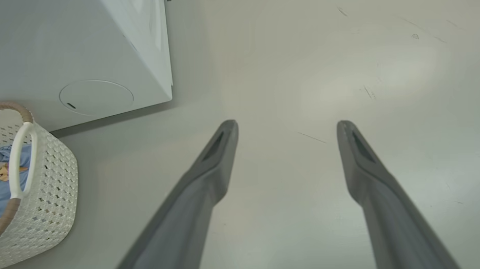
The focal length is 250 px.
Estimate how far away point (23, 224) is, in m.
0.30
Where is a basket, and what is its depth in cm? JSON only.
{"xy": [34, 206], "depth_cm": 32.2}
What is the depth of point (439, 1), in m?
0.70
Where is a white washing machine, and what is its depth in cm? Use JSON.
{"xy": [59, 49], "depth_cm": 33.6}
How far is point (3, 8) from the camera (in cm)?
27.2
